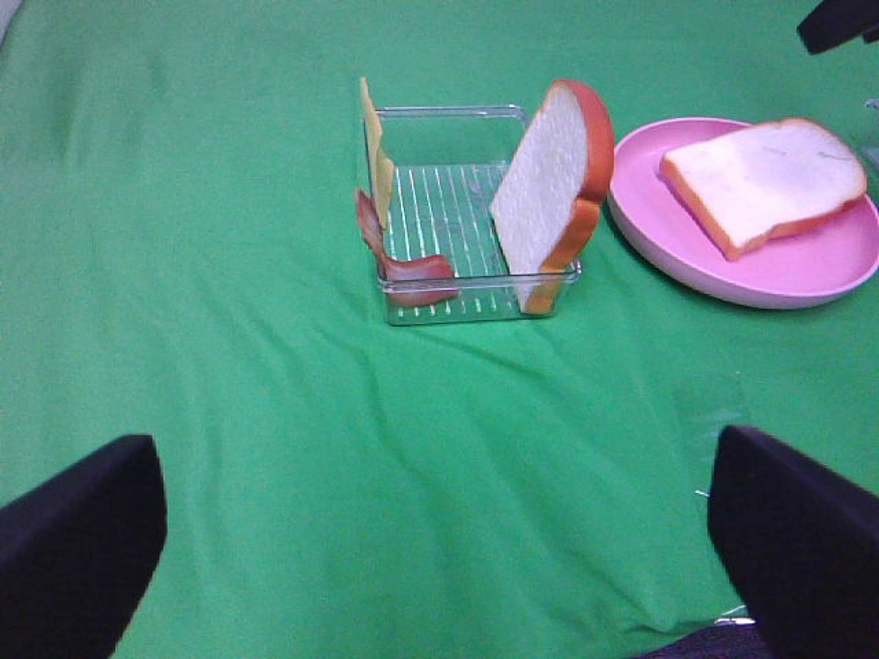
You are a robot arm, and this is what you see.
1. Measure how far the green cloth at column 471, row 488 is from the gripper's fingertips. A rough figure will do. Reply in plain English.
The gap between the jaw tips and the green cloth at column 471, row 488 is about 28 cm.
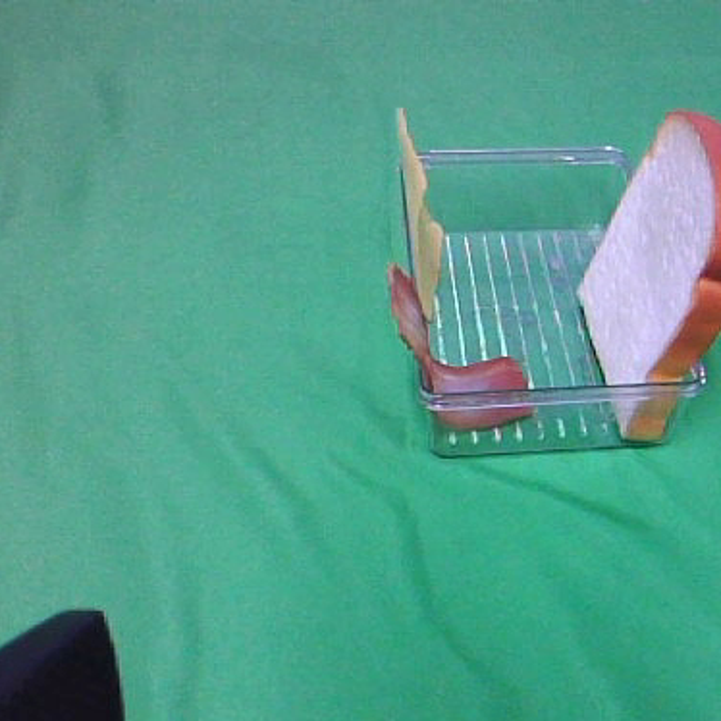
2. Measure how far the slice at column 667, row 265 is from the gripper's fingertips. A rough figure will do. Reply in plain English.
The gap between the jaw tips and the slice at column 667, row 265 is about 34 cm.
